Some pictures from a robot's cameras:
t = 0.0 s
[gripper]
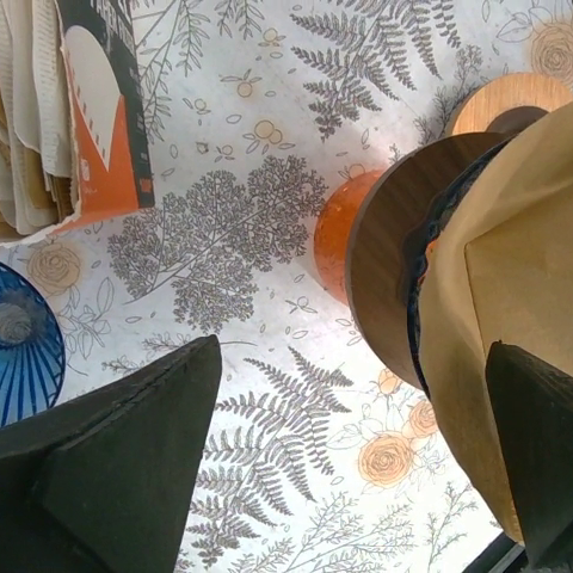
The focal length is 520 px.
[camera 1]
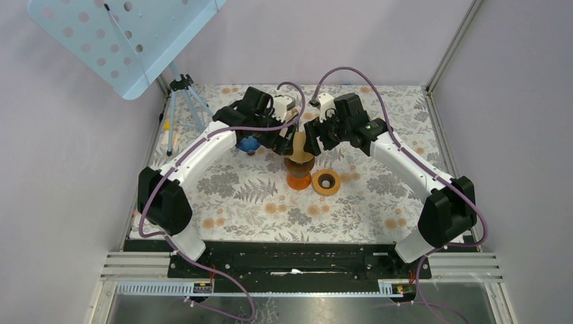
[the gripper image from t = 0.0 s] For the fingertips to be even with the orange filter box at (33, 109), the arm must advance seven centimetres.
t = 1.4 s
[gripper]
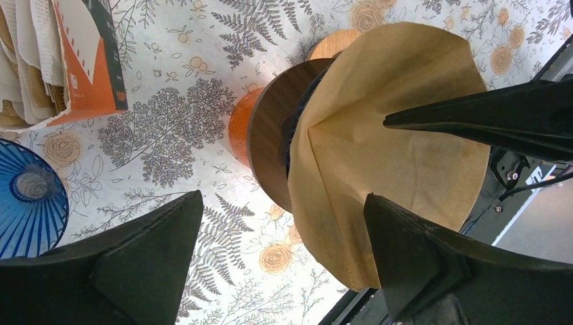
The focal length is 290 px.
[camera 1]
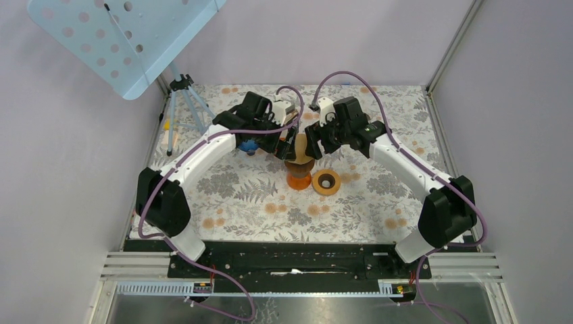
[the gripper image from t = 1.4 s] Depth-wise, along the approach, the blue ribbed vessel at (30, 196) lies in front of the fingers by six centimetres.
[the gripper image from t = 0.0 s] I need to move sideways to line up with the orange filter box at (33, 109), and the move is ten centimetres left.
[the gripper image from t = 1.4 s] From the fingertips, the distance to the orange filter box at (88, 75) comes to fourteen centimetres.
